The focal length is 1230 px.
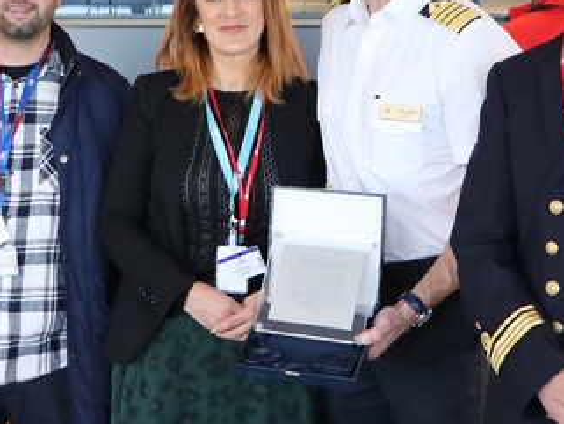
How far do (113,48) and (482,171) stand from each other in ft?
19.2

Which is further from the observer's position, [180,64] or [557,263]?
[180,64]

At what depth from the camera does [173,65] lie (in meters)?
2.82

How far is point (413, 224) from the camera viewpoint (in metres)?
2.58

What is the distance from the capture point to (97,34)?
8.02 meters

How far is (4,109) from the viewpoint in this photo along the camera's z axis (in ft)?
9.23

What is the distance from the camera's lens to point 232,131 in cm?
275

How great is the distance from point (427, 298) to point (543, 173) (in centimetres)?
44

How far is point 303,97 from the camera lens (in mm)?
2765

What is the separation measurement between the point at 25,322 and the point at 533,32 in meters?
1.72

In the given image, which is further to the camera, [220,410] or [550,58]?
[220,410]

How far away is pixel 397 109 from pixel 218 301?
0.55 metres

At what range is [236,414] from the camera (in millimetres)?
2749

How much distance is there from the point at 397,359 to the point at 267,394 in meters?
0.35

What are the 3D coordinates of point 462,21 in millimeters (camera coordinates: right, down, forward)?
(364, -382, 2520)

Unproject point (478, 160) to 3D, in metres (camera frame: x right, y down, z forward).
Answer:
(0.35, -0.09, 2.24)

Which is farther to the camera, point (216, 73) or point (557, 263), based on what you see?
point (216, 73)

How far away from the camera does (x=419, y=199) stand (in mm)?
2559

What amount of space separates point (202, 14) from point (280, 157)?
1.17 feet

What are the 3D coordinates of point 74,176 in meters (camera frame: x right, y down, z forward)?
(-0.48, -0.08, 2.81)

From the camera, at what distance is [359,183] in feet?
8.55
